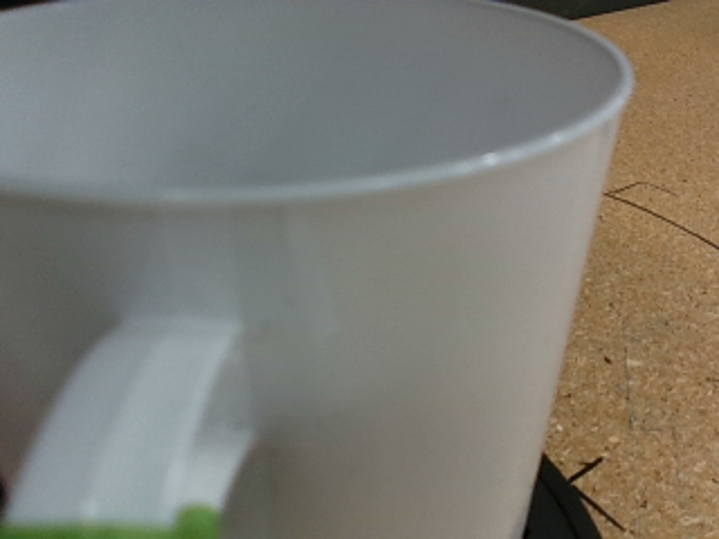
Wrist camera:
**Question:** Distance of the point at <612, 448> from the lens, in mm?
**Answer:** 190 millimetres.

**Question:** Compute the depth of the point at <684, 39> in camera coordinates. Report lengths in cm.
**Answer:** 54.8 centimetres.

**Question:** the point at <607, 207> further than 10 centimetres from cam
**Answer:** Yes.

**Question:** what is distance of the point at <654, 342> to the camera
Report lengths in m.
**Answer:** 0.229 metres.

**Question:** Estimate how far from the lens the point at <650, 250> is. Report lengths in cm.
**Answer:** 27.8 centimetres.

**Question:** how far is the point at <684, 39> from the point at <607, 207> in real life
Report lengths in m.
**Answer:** 0.319 metres.

